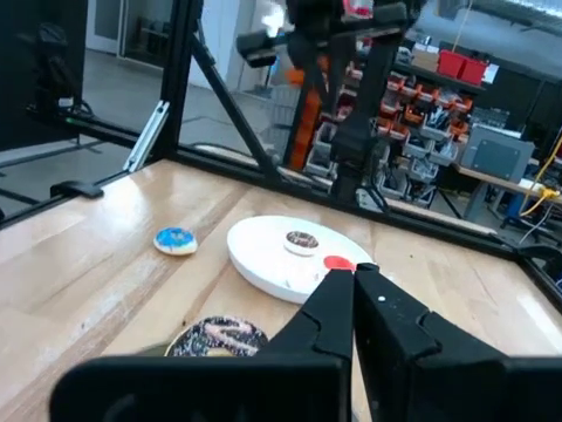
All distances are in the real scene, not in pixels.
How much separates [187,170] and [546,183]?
242.3cm

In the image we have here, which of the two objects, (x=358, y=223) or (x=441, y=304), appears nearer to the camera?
(x=441, y=304)

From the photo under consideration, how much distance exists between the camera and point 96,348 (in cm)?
30.2

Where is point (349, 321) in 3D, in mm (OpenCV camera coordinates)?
(13, 21, 69)

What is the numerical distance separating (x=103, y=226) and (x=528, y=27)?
473.5 centimetres

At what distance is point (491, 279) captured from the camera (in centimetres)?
58.2

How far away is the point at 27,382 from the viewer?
0.872 feet

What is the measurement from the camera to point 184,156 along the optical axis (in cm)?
74.1

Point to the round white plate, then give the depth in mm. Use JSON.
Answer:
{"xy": [272, 258], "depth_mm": 473}

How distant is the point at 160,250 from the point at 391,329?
0.41 metres

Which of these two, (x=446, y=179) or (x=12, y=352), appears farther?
(x=446, y=179)

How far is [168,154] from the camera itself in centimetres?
74.1

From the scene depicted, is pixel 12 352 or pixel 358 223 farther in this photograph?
pixel 358 223

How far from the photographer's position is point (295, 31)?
409 mm

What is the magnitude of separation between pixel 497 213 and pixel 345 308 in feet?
12.56

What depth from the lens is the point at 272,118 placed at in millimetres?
2576

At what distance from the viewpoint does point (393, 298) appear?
0.262 feet

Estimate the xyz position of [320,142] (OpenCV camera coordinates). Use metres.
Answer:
(0.245, -0.419, 2.310)
